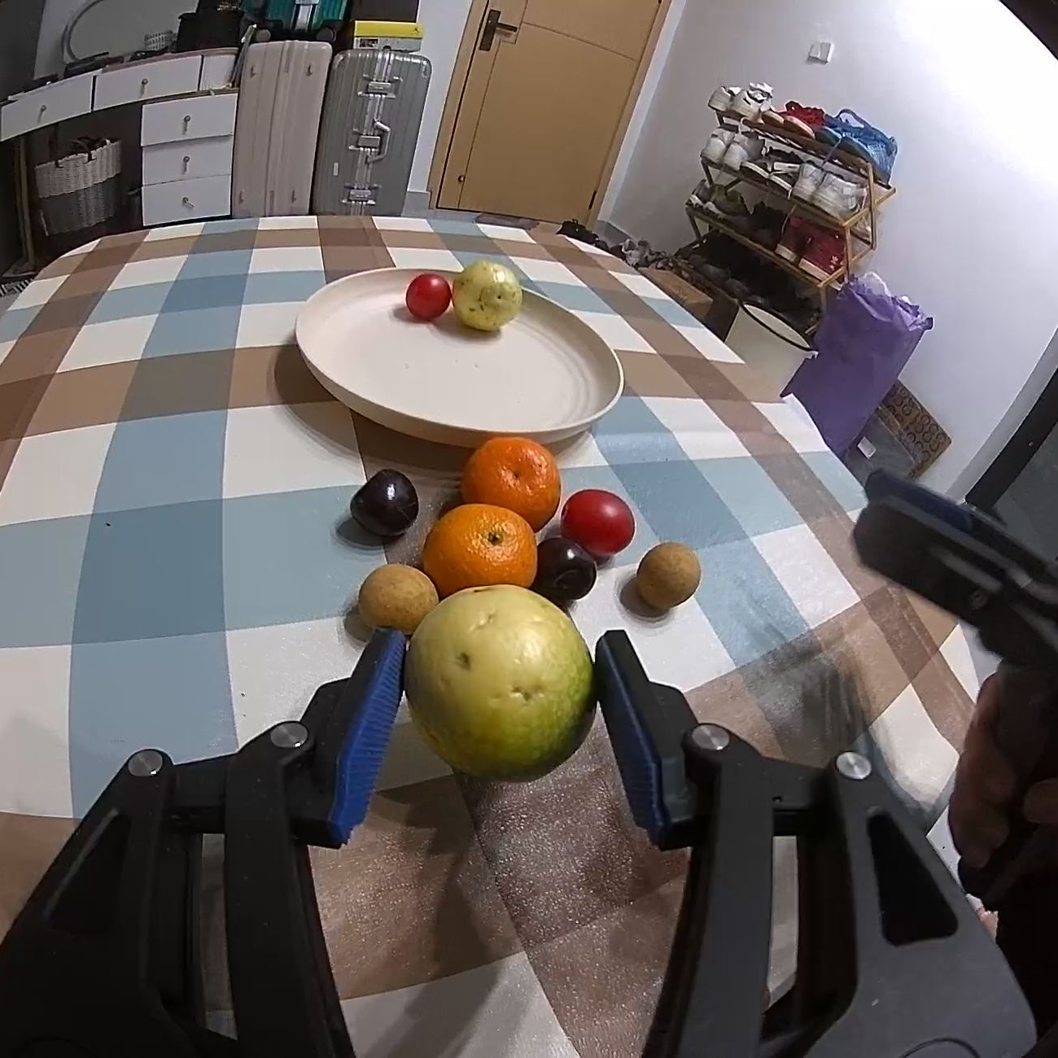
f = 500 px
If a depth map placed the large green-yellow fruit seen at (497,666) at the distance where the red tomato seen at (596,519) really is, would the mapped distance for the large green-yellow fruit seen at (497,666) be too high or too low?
too high
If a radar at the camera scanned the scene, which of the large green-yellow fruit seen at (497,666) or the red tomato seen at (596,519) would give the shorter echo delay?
the large green-yellow fruit
